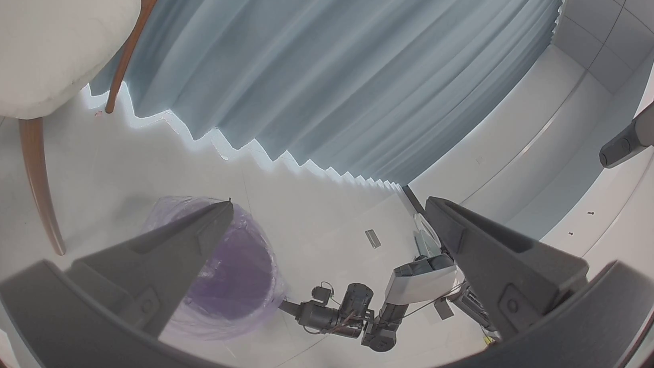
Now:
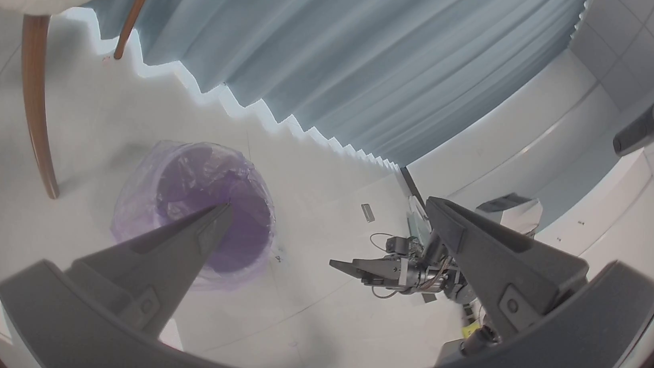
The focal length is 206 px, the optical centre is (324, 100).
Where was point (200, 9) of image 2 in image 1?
[185, 61]
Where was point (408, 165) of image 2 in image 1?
[410, 183]
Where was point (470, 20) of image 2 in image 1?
[451, 38]
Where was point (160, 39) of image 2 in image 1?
[149, 92]
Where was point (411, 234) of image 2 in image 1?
[420, 253]
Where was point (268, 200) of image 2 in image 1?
[267, 246]
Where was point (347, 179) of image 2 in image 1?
[348, 207]
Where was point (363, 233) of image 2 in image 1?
[369, 259]
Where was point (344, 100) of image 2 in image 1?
[336, 131]
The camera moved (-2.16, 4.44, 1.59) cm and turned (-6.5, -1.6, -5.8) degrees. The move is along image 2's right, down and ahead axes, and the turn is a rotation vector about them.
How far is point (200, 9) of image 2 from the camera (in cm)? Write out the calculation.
In image 1: (185, 61)
Lens distortion: too large to triangulate
Depth by eye: about 49.4 cm
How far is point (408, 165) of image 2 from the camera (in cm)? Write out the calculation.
In image 1: (410, 183)
Lens distortion: too large to triangulate
Depth by eye: about 240.9 cm
